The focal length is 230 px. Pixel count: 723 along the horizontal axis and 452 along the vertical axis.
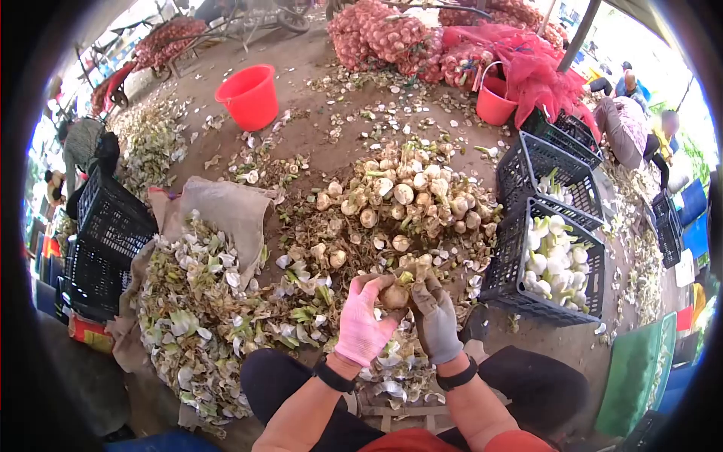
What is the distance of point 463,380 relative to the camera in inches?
10.68

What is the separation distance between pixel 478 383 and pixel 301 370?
0.921 ft

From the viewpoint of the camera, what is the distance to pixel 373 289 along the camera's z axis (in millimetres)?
309

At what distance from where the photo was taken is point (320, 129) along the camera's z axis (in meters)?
0.991

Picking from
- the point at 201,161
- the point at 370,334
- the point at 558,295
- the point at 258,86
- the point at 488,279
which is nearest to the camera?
the point at 370,334

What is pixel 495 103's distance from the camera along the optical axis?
911 millimetres

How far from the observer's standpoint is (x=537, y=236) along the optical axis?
0.546 meters

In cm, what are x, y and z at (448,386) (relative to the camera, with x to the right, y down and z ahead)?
(11.2, 24.8, 27.2)

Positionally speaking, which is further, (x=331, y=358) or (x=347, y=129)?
(x=347, y=129)

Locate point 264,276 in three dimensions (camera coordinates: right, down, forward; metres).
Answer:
(-0.375, 0.184, 0.710)

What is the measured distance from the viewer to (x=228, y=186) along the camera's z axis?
772mm

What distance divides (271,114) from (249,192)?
481mm

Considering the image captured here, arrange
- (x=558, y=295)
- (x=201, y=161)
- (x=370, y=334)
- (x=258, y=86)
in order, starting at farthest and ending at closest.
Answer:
(x=201, y=161)
(x=258, y=86)
(x=558, y=295)
(x=370, y=334)

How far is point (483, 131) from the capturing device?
102.2 cm

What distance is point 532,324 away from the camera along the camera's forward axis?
64.9 cm

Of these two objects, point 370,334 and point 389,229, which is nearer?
point 370,334

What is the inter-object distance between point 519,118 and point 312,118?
1.017 meters

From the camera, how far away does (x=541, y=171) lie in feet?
2.751

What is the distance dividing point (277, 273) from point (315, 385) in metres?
0.536

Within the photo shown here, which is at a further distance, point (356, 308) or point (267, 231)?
point (267, 231)

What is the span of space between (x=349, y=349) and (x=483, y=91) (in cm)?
117.8

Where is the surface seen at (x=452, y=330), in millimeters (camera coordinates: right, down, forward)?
(111, 153, 292)

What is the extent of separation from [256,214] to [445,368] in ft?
2.233
